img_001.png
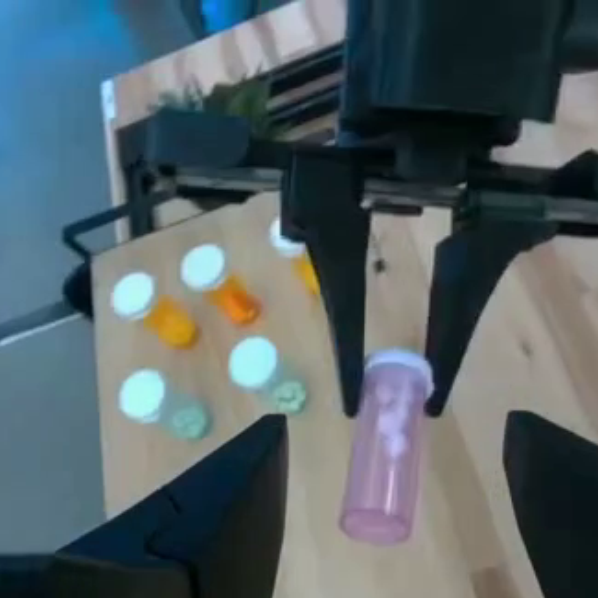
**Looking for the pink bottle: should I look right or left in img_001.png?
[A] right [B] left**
[A]

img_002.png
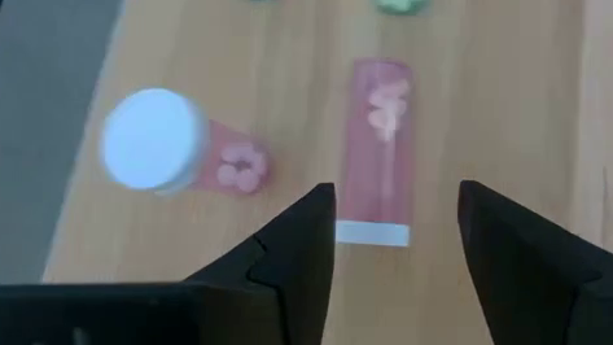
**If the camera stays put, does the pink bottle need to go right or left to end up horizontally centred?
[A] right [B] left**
[A]

